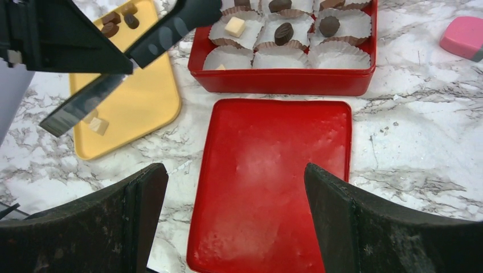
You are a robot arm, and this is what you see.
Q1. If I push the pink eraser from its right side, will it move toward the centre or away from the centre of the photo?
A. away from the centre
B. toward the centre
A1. B

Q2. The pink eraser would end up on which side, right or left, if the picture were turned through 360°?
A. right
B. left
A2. A

